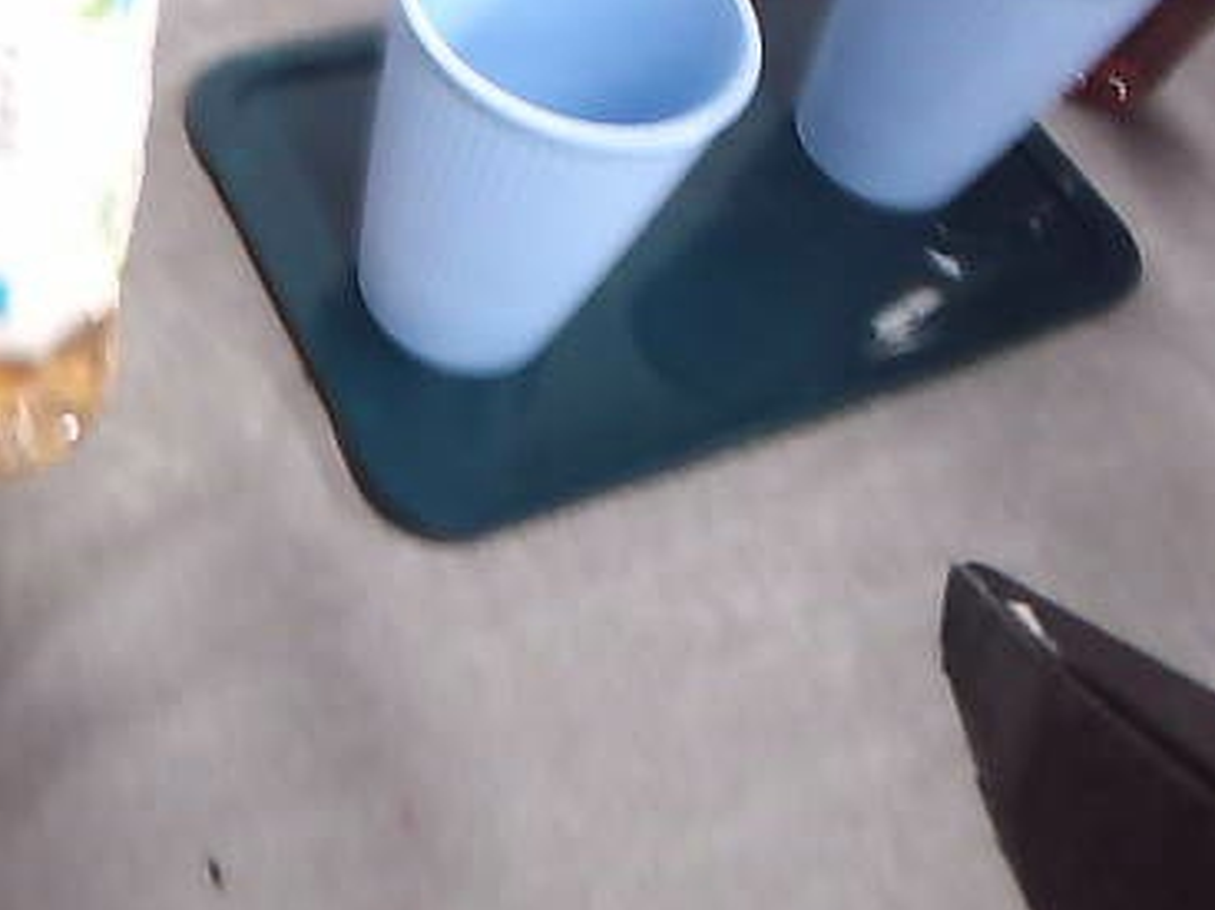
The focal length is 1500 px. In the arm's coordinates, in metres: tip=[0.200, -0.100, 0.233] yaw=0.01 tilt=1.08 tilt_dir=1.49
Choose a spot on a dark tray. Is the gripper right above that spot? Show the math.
Dark tray: pixel (733, 375)
Spot straight below the gripper: below the image
Offset right in the image ~ 0.128 m
Offset up in the image ~ 0.190 m
Image right, in the arm's axes = (cos(yaw), sin(yaw)) = (cos(0.01), sin(0.01)) = (1.000, 0.010)
Image up, in the arm's axes = (-sin(yaw), cos(yaw)) = (-0.010, 1.000)
Move = offset right * image right + offset up * image up = 0.128 * (1.000, 0.010) + 0.190 * (-0.010, 1.000) = (0.126, 0.191) m
Target = tip + move = (0.200, -0.100) + (0.126, 0.191) = (0.326, 0.091) m
Length of the move = sqrt(0.126**2 + 0.191**2) = 0.229 m
Lined up (within 0.02 m)? 0.229 >= 0.02, so no
